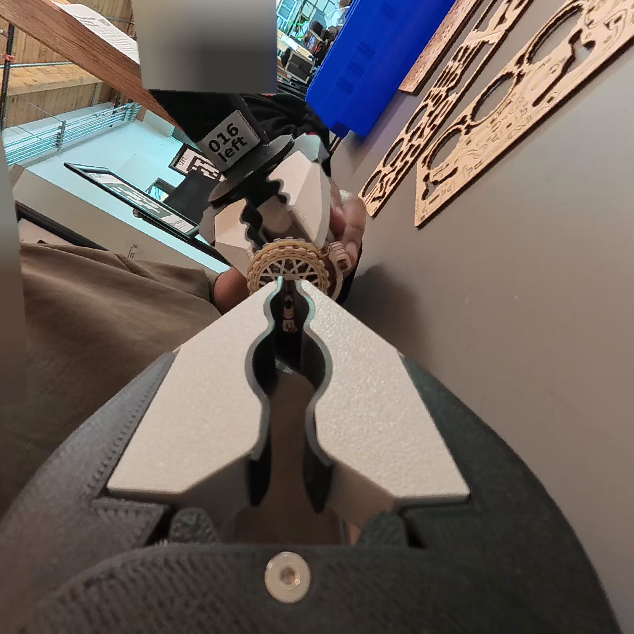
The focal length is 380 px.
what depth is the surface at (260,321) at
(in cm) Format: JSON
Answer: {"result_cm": 10.6}
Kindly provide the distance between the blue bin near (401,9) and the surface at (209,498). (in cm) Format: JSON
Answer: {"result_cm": 59.4}
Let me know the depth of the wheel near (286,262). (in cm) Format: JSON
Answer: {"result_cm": 15.5}
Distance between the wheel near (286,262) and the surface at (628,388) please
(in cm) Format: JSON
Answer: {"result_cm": 11.5}
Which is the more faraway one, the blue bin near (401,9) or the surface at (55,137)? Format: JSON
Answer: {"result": "surface at (55,137)"}
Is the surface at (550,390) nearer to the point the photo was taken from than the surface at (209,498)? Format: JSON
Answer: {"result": false}
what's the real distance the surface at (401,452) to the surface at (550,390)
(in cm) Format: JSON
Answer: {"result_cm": 8.3}
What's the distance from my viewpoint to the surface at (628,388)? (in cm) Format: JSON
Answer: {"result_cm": 11.1}
